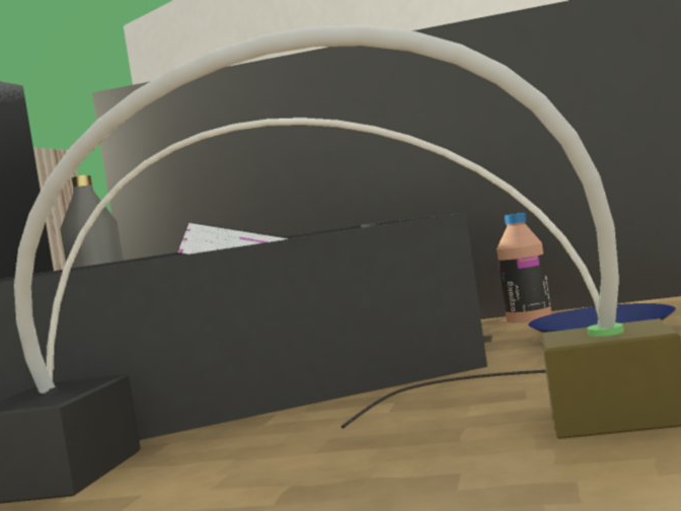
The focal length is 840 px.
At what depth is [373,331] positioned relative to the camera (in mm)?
871

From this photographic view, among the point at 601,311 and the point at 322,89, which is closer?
the point at 601,311

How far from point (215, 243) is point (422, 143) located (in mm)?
411

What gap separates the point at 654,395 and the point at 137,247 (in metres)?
1.24

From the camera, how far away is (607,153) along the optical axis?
1406mm

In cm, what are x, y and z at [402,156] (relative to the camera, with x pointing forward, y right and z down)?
(149.8, 11.2, -17.8)

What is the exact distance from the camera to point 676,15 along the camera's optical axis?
1361 mm

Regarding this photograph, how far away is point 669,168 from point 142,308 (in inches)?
37.67

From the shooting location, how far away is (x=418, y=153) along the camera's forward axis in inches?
58.69

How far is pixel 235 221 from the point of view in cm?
159.1

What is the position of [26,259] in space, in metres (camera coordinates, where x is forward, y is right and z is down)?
(0.663, -0.243, 0.003)

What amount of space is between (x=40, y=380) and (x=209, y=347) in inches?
6.76

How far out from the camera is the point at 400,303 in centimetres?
87.8

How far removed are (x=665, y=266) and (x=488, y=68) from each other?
994mm

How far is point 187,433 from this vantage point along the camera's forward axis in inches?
31.94

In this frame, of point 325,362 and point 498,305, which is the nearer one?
point 325,362

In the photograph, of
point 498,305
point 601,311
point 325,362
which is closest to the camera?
point 601,311

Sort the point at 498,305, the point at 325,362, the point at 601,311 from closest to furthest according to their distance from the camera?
the point at 601,311 → the point at 325,362 → the point at 498,305

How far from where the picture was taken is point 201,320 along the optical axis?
82.8cm

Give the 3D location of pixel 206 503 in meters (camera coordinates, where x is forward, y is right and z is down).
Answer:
(0.586, -0.093, 0.172)

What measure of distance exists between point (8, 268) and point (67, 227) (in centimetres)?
12.1

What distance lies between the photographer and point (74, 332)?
0.80m
